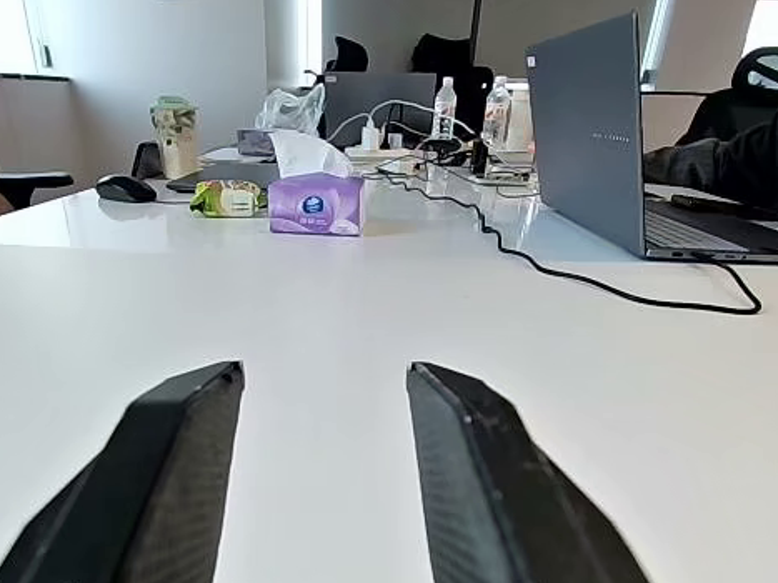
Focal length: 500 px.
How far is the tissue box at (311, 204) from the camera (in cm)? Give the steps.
True size ≈ 12.4 cm
Endpoints: (269, 204), (360, 204)
Size in the image = 360 - 269 = 91 px
Depth = focal length · true size / size in the image = 500 · 12.4 / 91 = 68.1 cm
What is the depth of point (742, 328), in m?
0.407
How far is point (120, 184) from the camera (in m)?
0.869
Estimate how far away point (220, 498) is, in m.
0.084
